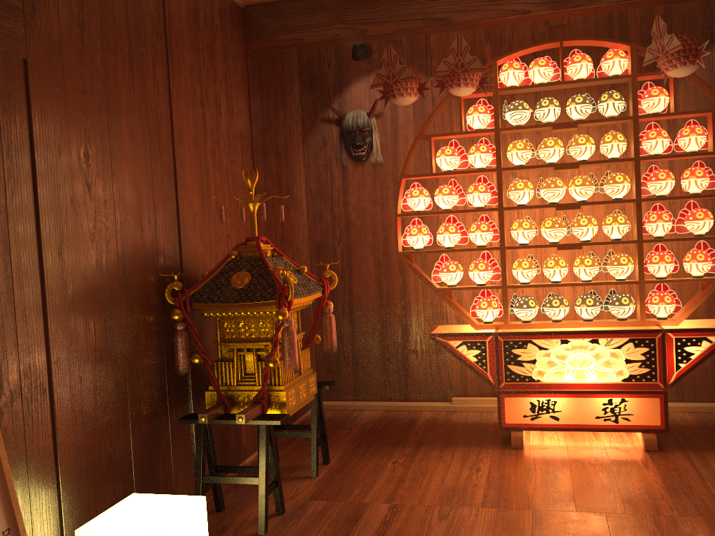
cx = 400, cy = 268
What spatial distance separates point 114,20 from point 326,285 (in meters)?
1.43

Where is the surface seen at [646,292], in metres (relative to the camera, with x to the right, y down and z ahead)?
(1.56, 0.15, 3.91)

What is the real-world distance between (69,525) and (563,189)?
8.98 feet

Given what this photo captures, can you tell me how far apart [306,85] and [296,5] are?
35.0 inches

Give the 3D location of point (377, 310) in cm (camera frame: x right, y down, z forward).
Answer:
(-16, 30, 430)

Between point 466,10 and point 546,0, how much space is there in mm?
409

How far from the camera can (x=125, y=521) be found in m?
1.93

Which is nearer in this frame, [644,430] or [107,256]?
[107,256]

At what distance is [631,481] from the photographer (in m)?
2.80

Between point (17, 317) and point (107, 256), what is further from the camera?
point (107, 256)

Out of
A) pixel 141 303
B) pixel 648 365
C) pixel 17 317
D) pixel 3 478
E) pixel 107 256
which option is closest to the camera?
pixel 3 478

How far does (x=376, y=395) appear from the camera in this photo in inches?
171

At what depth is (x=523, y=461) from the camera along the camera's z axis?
312cm

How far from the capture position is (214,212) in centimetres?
311

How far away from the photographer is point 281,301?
255 centimetres

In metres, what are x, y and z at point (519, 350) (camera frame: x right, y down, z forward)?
(0.64, 0.45, 3.36)

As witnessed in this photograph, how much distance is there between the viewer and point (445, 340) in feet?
11.3

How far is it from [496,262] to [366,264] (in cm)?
108

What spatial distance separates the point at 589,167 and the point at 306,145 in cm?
193

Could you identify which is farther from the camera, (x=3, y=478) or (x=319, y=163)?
(x=319, y=163)

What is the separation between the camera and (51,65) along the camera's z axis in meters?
2.08

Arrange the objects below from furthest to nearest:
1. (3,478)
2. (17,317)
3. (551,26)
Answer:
1. (551,26)
2. (17,317)
3. (3,478)

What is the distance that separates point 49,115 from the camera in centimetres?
206
